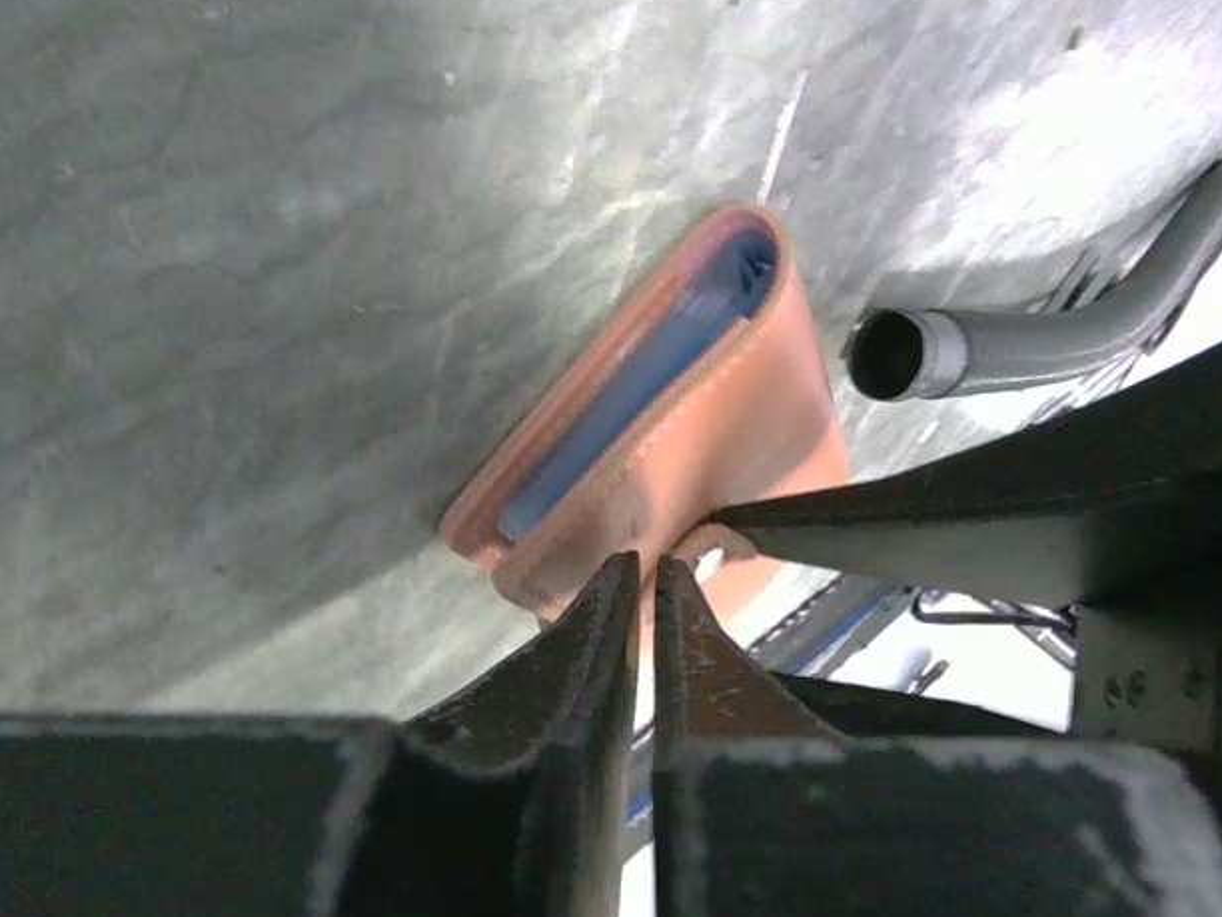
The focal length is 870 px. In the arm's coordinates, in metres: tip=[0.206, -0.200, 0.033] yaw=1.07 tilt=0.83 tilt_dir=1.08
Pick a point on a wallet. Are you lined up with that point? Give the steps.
Wallet: pixel (681, 426)
Spot straight below the gripper: (636, 563)
Gap right in the picture ≈ 0.017 m
Gap up in the picture ≈ 0.017 m
Picture right, in the arm's axes = (cos(yaw), sin(yaw)) = (cos(1.07), sin(1.07)) = (0.480, 0.877)
Picture up, in the arm's axes = (-sin(yaw), cos(yaw)) = (-0.877, 0.480)
Move = gap right · picture right + gap up · picture up = 0.017 · (0.480, 0.877) + 0.017 · (-0.877, 0.480) = (-0.007, 0.023) m
Goal = tip + move = (0.206, -0.200) + (-0.007, 0.023) = (0.199, -0.177) m
Distance to move = √((-0.007)² + 0.023²) = 0.024 m
Lined up (within 0.02 m)? 0.024 ≥ 0.02, so no
